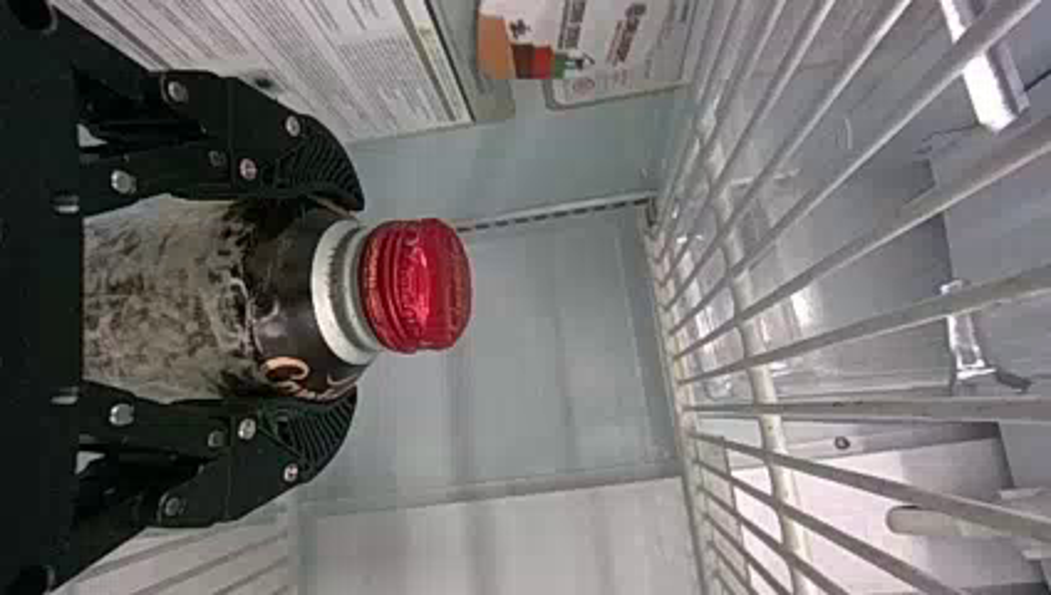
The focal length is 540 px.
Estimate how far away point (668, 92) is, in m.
0.250
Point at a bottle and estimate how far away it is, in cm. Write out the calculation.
Location: (254, 296)
Edge pixels: (277, 204), (277, 395)
Apparent span = 395 − 204 = 191 px
True span ≈ 5.0 cm
Depth = focal length × true span ÷ apparent span = 540 × 5.0 ÷ 191 = 14.1 cm
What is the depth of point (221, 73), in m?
0.205
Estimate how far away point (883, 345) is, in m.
0.366
